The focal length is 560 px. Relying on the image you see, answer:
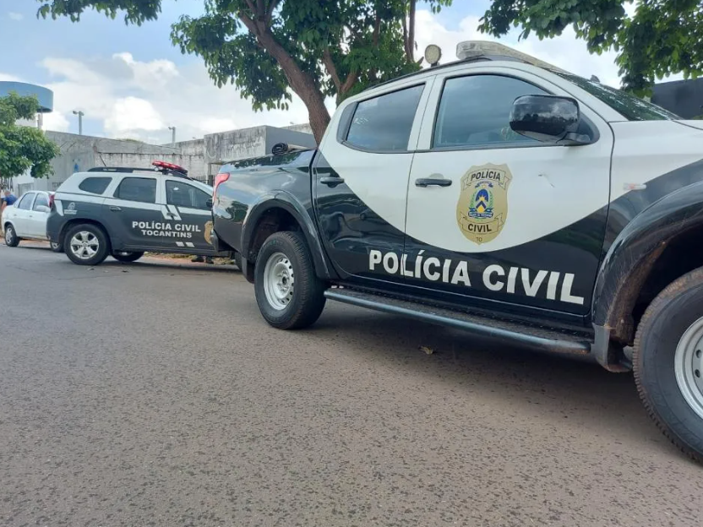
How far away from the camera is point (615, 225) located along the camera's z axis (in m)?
2.74

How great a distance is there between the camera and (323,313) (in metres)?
5.87

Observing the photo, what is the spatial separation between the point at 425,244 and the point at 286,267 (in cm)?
171

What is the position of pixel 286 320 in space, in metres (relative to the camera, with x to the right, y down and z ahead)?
(-0.57, 0.50, 4.87)

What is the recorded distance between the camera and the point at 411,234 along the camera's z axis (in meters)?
3.71

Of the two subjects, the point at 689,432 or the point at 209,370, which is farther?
the point at 209,370

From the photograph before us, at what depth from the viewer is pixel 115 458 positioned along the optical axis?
8.20 feet

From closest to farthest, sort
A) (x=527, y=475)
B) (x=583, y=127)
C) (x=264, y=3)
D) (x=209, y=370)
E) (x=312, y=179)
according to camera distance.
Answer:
(x=527, y=475) → (x=583, y=127) → (x=209, y=370) → (x=312, y=179) → (x=264, y=3)

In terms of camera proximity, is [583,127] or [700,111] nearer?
[583,127]

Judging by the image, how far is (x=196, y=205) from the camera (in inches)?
391

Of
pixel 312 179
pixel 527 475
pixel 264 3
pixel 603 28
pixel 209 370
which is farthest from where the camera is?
pixel 264 3

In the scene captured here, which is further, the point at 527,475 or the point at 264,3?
the point at 264,3

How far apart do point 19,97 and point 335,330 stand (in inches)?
941

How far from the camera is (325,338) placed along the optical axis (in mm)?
4773

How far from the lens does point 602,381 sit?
3.78 metres

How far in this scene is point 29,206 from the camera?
14523 mm

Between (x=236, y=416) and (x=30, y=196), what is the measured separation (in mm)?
14385

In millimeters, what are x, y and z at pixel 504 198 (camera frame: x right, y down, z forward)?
(870, -367, 3170)

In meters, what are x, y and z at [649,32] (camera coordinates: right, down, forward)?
(4.22, -3.27, 7.91)

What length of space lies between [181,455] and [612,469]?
6.35 ft

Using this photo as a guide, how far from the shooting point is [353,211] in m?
4.14

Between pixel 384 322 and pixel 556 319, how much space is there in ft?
8.64

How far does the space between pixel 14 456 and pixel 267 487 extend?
3.91 feet
